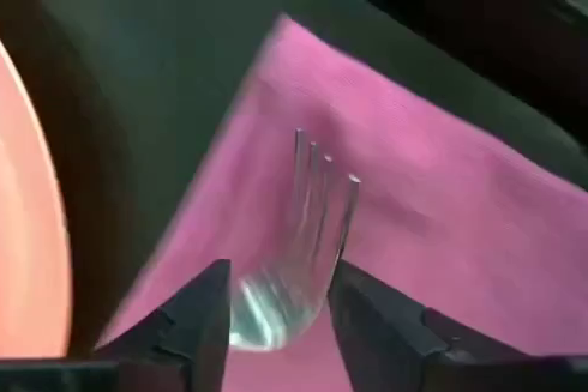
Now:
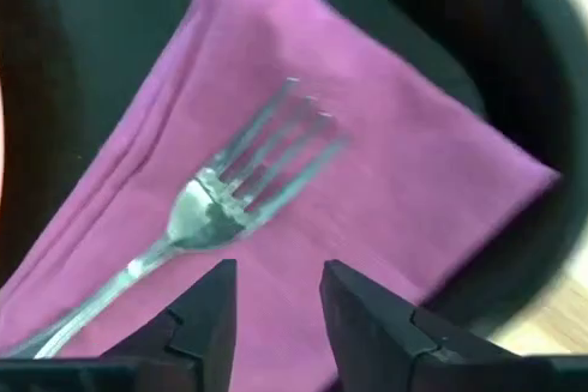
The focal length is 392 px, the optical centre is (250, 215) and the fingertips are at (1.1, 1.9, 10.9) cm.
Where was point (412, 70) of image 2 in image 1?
[500, 145]
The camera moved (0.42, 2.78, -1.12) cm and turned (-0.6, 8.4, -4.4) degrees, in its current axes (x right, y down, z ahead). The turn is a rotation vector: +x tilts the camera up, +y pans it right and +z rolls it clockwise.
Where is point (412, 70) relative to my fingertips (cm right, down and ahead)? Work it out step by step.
In image 1: (500, 145)
Lens distortion: small
With the camera's turn undone = (500, 145) rotated by (0.6, -8.4, 4.4) degrees = (430, 162)
Disparity in y = 162 - 70 = 92 px
Pixels from centre = 162 - 215 = -53 px
Depth = (focal length * move down - pixels from centre * move ahead) / disparity = (392 * 2.78 - (-53) * (-1.12)) / 92 = (1089.76 - 59.36) / 92 = 1030.4 / 92 = 11.2 cm
Right of the camera = (x - centre x) * depth / focal length = (412 - 250) * 11.2 / 392 = 4.6 cm
Down from the camera = (y - centre y) * depth / focal length = (70 - 215) * 11.2 / 392 = -4.1 cm
Offset = (right, down, depth) - fingertips = (4.6, -4.1, 11.2) - (1.1, 1.9, 10.9) = (3.5, -6.0, 0.3) cm
Between the fingers? no
